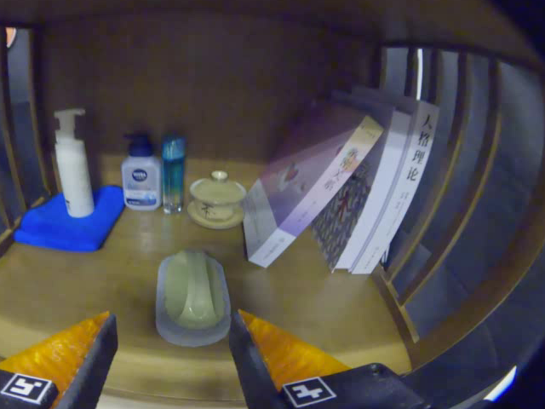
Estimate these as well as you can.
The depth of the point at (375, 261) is 36.9 cm.
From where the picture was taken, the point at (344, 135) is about 28.2 cm away.
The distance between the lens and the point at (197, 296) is 22.9 cm.
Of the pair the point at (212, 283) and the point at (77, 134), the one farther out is the point at (77, 134).
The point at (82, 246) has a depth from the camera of 28.6 cm.
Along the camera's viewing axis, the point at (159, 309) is 23.7 cm out.
